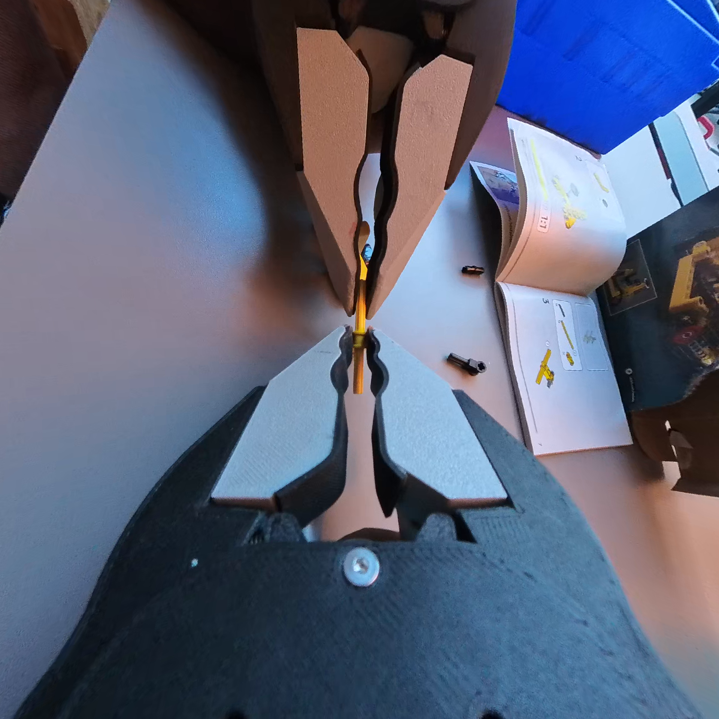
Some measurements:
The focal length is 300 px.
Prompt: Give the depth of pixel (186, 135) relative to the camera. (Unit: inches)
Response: 6.5 inches

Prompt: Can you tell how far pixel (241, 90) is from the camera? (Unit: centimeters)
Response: 18.7 centimeters

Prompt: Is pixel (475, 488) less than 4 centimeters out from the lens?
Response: no

